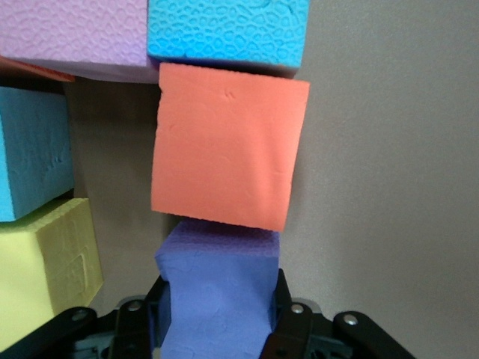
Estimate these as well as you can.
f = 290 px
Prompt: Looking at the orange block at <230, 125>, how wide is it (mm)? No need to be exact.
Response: 56 millimetres

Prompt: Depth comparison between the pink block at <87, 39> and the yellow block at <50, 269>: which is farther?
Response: The yellow block is further.

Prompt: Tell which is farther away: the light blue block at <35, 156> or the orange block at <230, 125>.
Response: It would be the light blue block.

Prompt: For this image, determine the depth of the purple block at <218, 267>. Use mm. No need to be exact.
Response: Close to 132 millimetres.

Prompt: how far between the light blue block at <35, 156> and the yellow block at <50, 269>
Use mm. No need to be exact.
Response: About 56 millimetres, straight-line.

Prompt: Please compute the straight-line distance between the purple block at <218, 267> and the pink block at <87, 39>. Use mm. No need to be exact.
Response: It's about 107 millimetres.

